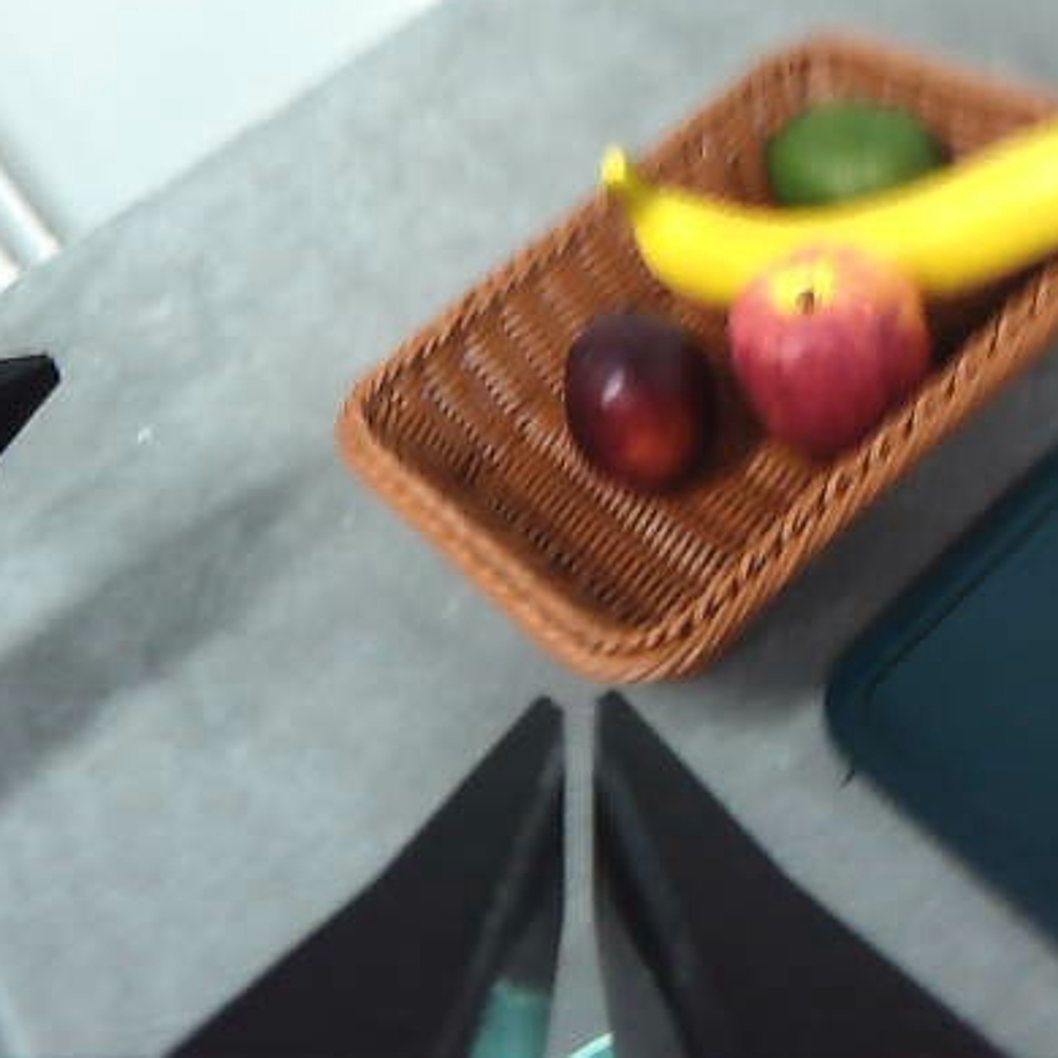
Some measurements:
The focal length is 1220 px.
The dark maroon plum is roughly 5.3 cm across.
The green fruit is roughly 6.6 cm across.
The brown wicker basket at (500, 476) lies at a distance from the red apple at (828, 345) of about 15.3 cm.
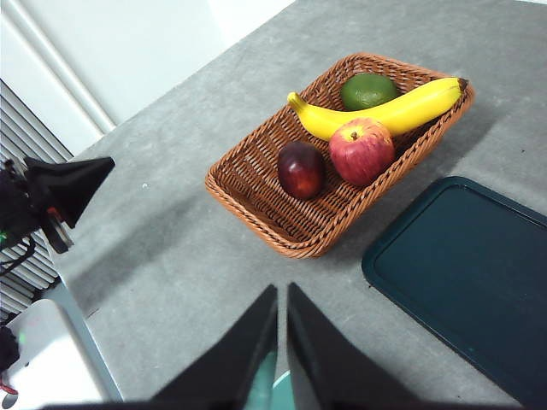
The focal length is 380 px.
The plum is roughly 5.3 cm across.
